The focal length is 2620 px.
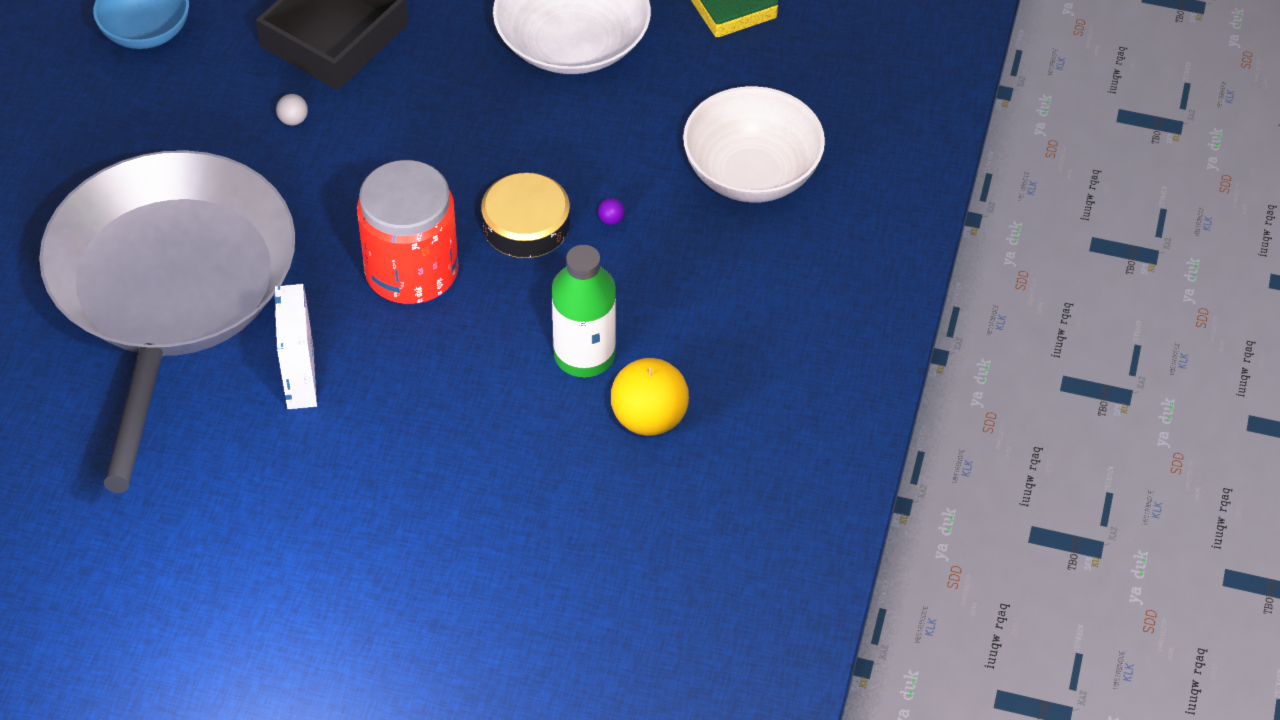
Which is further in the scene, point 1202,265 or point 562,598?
point 1202,265

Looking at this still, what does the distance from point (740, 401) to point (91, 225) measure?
0.653 m

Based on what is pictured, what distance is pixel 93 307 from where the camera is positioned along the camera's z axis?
8.152ft

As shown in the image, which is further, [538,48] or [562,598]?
[538,48]

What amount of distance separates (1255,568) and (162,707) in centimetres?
156.0

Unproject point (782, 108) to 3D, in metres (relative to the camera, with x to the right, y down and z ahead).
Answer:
(0.141, -0.250, 2.602)

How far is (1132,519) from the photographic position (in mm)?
3304

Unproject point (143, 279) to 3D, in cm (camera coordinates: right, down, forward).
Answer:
(-47.4, -7.7, 250.6)

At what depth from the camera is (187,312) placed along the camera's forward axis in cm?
248.2

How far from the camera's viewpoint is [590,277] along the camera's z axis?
7.712 feet

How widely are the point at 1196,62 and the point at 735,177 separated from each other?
140.4 centimetres

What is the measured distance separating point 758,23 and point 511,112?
0.281 m

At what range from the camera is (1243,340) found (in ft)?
11.402

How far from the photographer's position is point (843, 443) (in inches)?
94.60

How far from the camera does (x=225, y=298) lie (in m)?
2.493

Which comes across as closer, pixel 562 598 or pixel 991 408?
pixel 562 598

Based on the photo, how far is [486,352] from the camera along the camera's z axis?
8.077 ft

